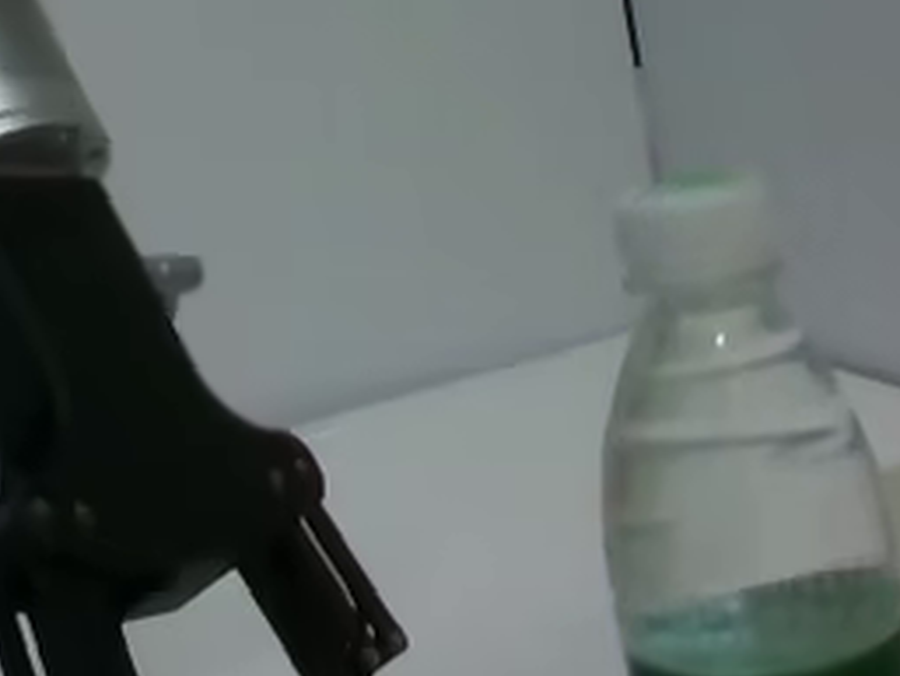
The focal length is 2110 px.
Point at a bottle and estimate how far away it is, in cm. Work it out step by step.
Position in the image: (747, 527)
Opposite edges: (612, 590), (888, 539)
Span in the image = √((888 - 612)² + (590 - 539)²) = 281 px
Actual span ≈ 5.8 cm
Depth = focal length · actual span / span in the image = 2110 · 5.8 / 281 = 43.6 cm
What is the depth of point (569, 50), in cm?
100.1
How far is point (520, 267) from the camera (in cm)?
100.1
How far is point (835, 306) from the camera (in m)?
0.90
